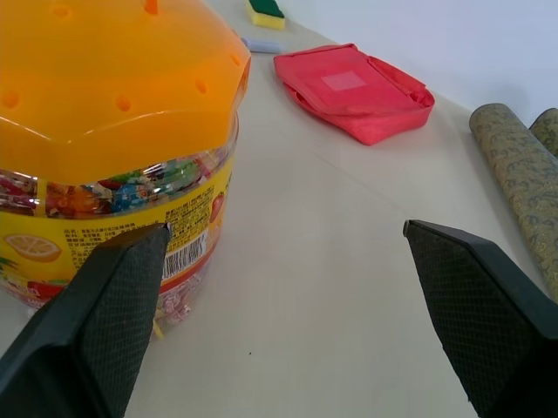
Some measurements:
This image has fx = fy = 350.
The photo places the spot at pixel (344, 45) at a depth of 0.64 metres.
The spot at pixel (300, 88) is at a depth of 0.51 metres.
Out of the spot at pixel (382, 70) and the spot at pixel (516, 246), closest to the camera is the spot at pixel (516, 246).
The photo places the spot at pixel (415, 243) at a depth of 0.10 metres.
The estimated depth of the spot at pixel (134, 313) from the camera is 0.07 metres.
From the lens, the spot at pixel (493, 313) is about 0.06 metres away.
